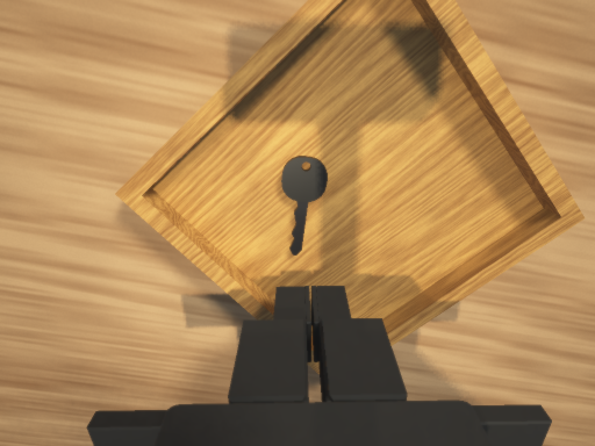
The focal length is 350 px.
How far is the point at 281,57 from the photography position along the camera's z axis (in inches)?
4.99

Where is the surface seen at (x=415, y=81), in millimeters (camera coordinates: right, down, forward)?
(48, -57, 142)

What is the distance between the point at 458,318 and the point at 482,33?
0.452ft

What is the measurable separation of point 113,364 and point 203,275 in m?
0.08

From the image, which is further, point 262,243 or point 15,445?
point 15,445

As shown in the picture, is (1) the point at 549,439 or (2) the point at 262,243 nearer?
(2) the point at 262,243

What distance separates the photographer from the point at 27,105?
0.14m

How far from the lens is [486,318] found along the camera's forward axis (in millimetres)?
190

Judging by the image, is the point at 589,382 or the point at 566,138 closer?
the point at 566,138

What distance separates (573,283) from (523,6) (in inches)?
5.42

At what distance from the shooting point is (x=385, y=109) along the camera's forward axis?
14.5 cm

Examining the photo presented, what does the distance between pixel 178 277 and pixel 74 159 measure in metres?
0.07

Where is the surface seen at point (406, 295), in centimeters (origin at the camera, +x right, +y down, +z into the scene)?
(5.6, 3.7, 18.0)

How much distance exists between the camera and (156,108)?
0.15 metres

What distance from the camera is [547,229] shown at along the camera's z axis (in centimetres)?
15.5

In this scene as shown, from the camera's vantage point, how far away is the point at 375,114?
0.479 feet

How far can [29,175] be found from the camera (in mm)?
155
